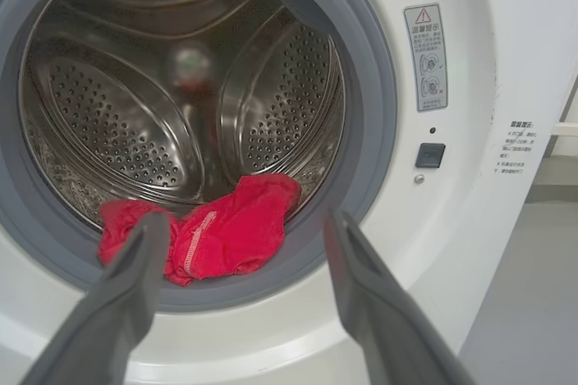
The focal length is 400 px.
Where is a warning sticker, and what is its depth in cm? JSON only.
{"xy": [425, 57], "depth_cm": 29.7}
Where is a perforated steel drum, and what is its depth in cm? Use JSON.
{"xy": [113, 116], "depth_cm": 65.9}
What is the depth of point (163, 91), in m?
0.64
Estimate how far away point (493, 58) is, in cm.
28.7
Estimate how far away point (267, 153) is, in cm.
69.6
